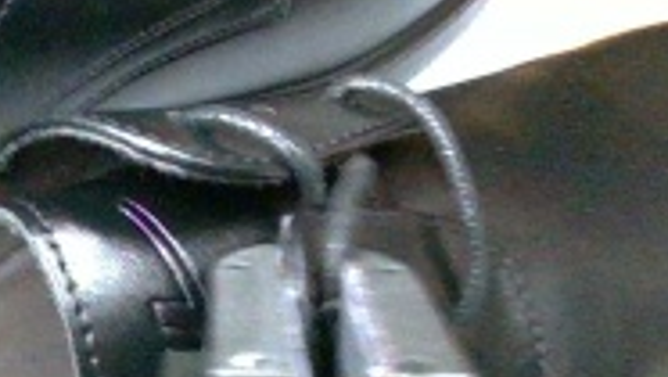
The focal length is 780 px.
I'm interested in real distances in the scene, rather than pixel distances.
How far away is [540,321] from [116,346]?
0.233 ft

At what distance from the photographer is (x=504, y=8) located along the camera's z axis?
0.280m

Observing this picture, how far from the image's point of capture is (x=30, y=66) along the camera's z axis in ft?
0.483

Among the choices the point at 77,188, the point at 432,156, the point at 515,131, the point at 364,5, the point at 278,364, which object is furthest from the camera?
the point at 364,5

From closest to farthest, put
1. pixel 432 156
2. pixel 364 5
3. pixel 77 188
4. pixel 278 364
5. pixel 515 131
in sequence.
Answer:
pixel 278 364 → pixel 77 188 → pixel 432 156 → pixel 515 131 → pixel 364 5

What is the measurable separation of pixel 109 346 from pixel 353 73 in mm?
141

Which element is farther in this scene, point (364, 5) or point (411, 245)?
point (364, 5)

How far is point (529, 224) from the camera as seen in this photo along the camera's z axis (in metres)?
0.142

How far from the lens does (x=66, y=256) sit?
0.092 meters

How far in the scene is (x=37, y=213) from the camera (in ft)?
0.307

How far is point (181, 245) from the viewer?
10.0cm

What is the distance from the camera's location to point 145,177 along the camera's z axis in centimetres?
10.6

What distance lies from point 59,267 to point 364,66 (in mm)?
142

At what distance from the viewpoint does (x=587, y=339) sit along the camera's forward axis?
5.36 inches

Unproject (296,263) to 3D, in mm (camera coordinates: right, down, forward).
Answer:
(-5, 10, 99)

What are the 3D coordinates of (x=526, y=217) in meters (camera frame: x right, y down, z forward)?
(0.033, 0.005, 0.144)

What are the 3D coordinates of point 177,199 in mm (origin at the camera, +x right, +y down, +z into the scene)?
(-22, 2, 106)

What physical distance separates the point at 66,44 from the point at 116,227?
0.068 metres

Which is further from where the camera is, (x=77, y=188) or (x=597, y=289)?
(x=597, y=289)

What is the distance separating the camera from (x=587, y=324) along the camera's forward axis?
0.451 ft

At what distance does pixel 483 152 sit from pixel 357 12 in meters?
0.072

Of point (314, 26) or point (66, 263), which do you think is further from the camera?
point (314, 26)
